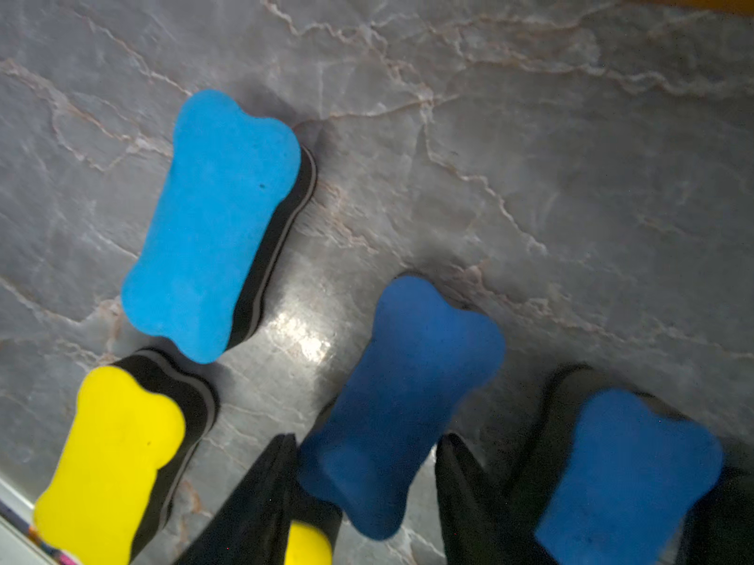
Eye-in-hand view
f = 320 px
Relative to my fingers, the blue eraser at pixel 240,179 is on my left.
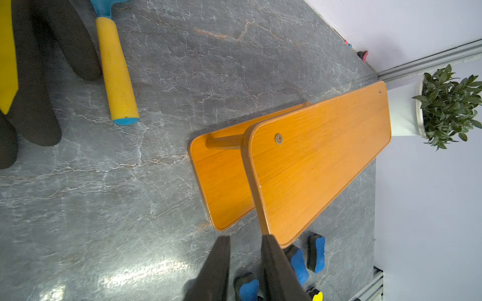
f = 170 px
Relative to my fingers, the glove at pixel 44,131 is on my left.
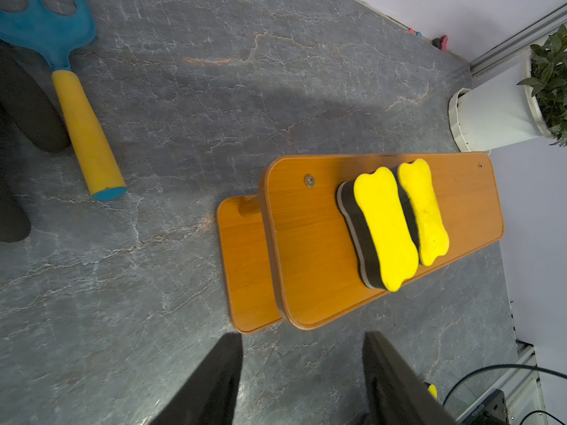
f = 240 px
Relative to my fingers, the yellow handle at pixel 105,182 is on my left.
